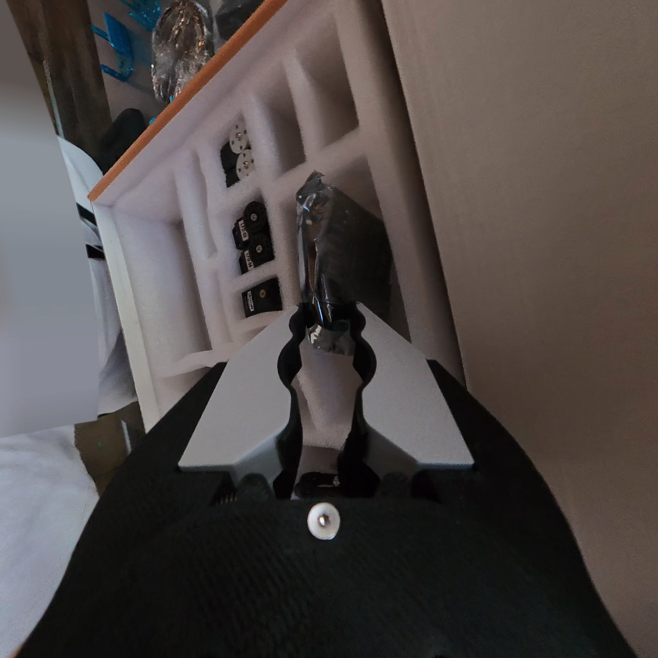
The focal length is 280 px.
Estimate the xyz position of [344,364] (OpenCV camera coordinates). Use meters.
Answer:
(0.010, 0.023, 0.176)

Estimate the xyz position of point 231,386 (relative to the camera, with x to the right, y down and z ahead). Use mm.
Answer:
(-30, 18, 84)

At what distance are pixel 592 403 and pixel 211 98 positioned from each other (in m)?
0.26

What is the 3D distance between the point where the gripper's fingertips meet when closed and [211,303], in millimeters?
117

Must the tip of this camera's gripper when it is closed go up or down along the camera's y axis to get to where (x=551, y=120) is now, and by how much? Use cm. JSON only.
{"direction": "up", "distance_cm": 5.2}

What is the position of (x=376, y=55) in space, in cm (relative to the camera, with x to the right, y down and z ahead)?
(2.3, -13.5, 13.6)

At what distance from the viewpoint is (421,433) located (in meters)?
0.07

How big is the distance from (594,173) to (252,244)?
176 mm

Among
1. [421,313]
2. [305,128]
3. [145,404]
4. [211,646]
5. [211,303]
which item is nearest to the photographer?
[211,646]

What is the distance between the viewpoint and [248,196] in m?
0.19

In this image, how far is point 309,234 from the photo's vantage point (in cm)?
12.8

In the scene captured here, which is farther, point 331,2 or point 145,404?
point 145,404

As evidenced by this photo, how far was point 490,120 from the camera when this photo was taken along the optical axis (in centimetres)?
9.8

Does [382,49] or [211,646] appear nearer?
[211,646]

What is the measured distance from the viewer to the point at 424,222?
0.447ft

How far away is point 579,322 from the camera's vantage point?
9.0 centimetres

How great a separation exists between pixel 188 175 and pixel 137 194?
6.9 centimetres

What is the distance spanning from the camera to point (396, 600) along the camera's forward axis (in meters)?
0.04

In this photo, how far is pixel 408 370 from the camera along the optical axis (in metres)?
0.09

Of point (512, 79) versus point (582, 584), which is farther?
point (512, 79)

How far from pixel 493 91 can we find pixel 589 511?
0.15 m

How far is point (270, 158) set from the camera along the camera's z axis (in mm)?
176

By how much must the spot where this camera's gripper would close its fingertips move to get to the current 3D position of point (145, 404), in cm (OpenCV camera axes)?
(-17.7, 8.6, 11.5)

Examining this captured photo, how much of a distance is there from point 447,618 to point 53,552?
315 mm

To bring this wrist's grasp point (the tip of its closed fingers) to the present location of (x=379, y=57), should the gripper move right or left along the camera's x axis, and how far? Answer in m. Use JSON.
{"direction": "right", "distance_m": 0.027}

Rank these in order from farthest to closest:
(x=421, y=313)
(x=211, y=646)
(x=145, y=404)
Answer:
(x=145, y=404) > (x=421, y=313) > (x=211, y=646)

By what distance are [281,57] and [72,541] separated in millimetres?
381
